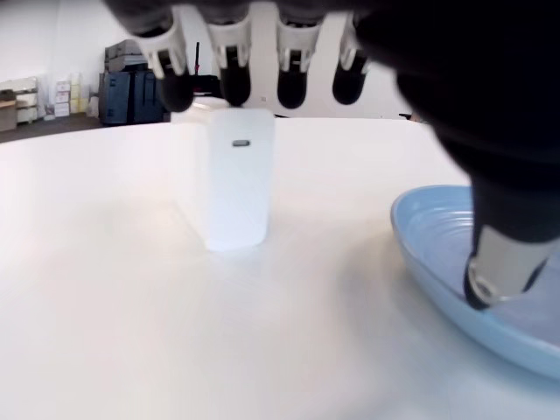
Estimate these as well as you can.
is the surface at (477, 315) nearer to camera compared to the white charger located at (231, 177)
(A) No
(B) Yes
=> B
is the surface at (133, 161) nearer to camera compared to the surface at (286, 352)
(A) Yes
(B) No
=> B
is the surface at (356, 402) nearer to camera compared to the surface at (59, 192)
(A) Yes
(B) No
=> A
is the surface at (318, 305) nearer to camera compared to the surface at (242, 345)
(A) No
(B) Yes
=> A
What distance separates the surface at (356, 402) from the white charger located at (231, 177)?
(A) 10cm
(B) 18cm
=> A
